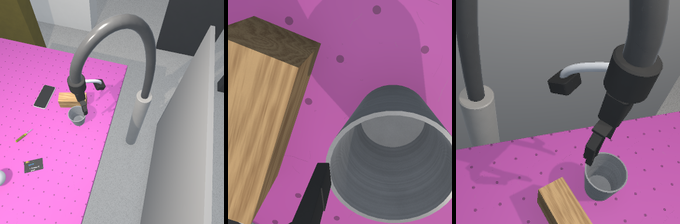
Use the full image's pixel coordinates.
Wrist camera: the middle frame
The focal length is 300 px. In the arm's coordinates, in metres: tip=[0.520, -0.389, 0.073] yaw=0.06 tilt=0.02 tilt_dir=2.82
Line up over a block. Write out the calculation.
Block: at (245, 115)
Going straight down, the gripper lands at: (400, 97)
Gap right in the picture: about -0.103 m
Gap up in the picture: about 0.002 m
Picture right, in the arm's axes = (cos(yaw), sin(yaw)) = (cos(0.06), sin(0.06)) = (0.998, 0.060)
Picture up, in the arm's axes = (-sin(yaw), cos(yaw)) = (-0.060, 0.998)
Move = gap right * picture right + gap up * picture up = -0.103 * (0.998, 0.060) + 0.002 * (-0.060, 0.998) = (-0.103, -0.004) m
Goal = tip + move = (0.520, -0.389) + (-0.103, -0.004) = (0.417, -0.393) m
Distance to move = sqrt((-0.103)^2 + (-0.004)^2) = 0.103 m
Lined up before the move (within 0.02 m)? 0.103 >= 0.02, so no
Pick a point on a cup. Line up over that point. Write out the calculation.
Cup: at (394, 158)
Going straight down, the gripper lands at: (400, 97)
Gap right in the picture: about -0.005 m
Gap up in the picture: about -0.063 m
Picture right, in the arm's axes = (cos(yaw), sin(yaw)) = (cos(0.06), sin(0.06)) = (0.998, 0.060)
Picture up, in the arm's axes = (-sin(yaw), cos(yaw)) = (-0.060, 0.998)
Move = gap right * picture right + gap up * picture up = -0.005 * (0.998, 0.060) + (-0.063) * (-0.060, 0.998) = (-0.001, -0.063) m
Goal = tip + move = (0.520, -0.389) + (-0.001, -0.063) = (0.519, -0.452) m
Distance to move = sqrt((-0.001)^2 + (-0.063)^2) = 0.063 m
Lined up before the move (within 0.02 m)? 0.063 >= 0.02, so no
